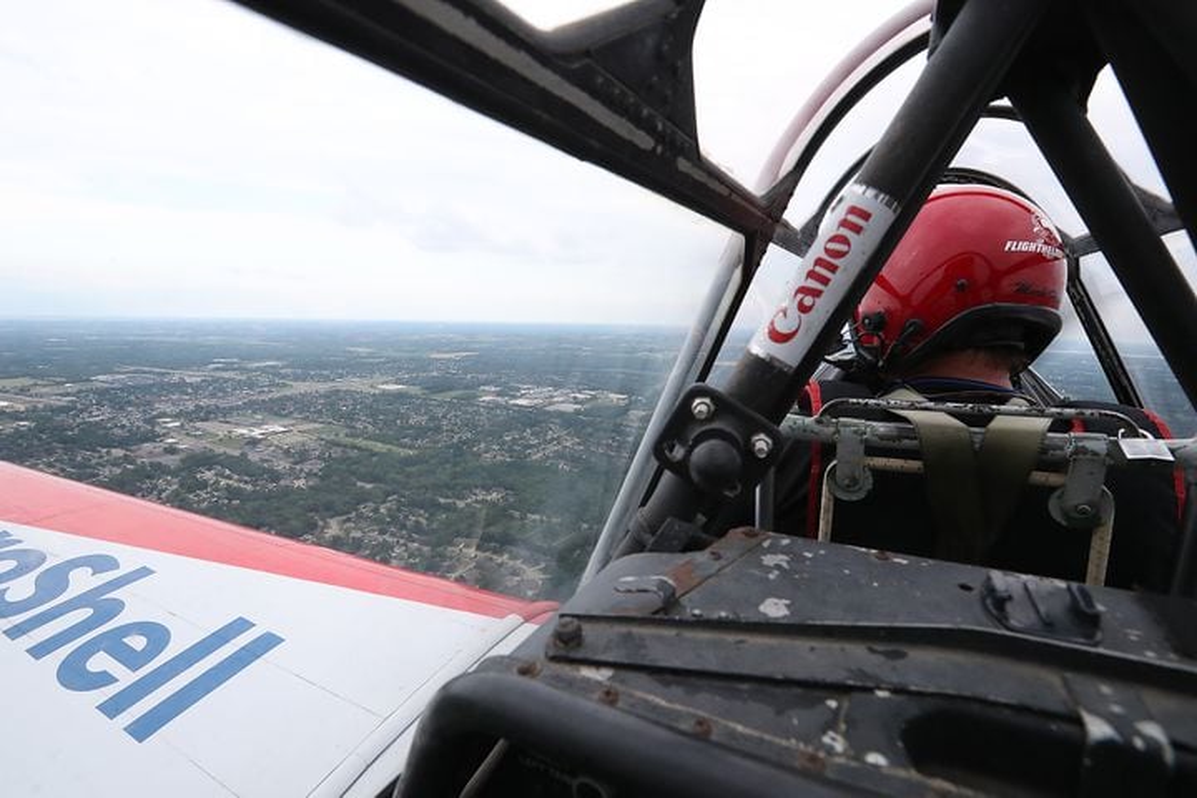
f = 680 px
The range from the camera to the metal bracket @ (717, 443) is 503 mm.
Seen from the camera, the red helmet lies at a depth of 841 mm.
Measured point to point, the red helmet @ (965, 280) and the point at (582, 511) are 684 mm apart.
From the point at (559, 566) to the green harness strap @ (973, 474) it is 714 mm.
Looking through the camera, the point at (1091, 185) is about 546 mm away.
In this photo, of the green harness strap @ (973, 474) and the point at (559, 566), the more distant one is the point at (559, 566).
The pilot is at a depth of 882 mm.
